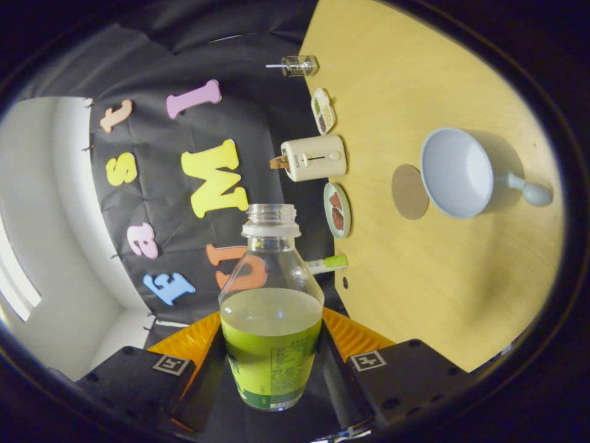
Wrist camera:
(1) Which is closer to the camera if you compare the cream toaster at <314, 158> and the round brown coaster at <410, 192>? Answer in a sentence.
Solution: In the comparison between the cream toaster at <314, 158> and the round brown coaster at <410, 192>, the closer to the camera is the round brown coaster.
